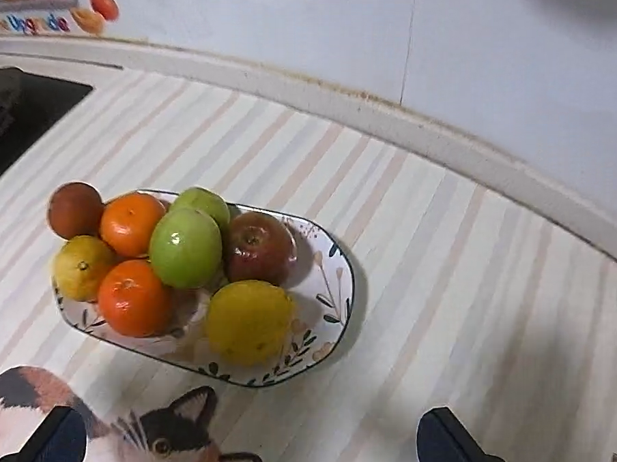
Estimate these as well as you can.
object width the lemon near (250, 313): 5.8 cm
